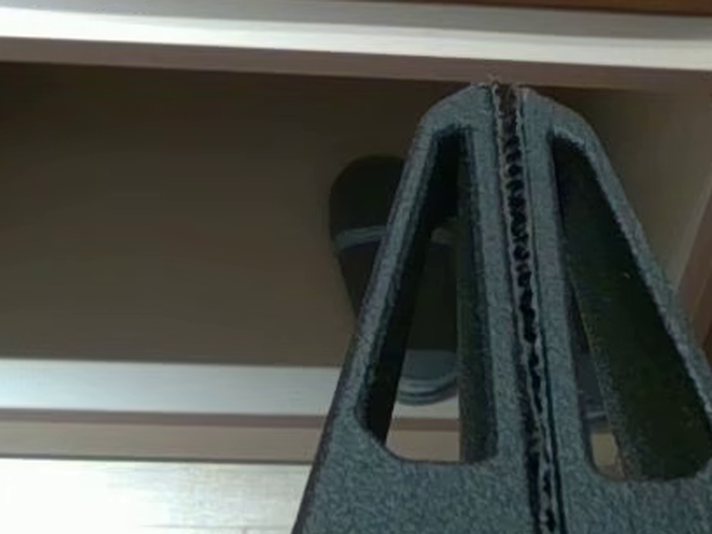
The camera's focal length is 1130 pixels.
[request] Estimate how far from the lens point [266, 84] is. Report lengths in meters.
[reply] Close to 1.166 meters.
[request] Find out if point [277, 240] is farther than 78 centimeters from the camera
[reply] yes
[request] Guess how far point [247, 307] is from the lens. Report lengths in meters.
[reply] 0.979 meters or so.
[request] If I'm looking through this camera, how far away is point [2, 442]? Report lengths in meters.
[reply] I'd say 0.927 meters.
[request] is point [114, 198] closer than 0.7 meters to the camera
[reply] no
